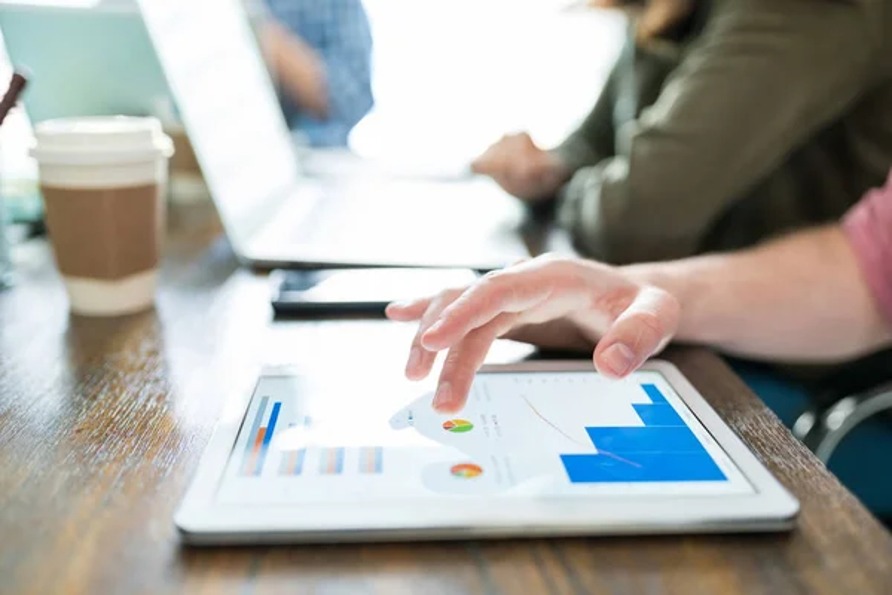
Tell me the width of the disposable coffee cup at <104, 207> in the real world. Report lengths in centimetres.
7.3 cm
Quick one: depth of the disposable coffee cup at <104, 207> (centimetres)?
74.1 cm
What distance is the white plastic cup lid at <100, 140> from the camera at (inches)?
28.7 in
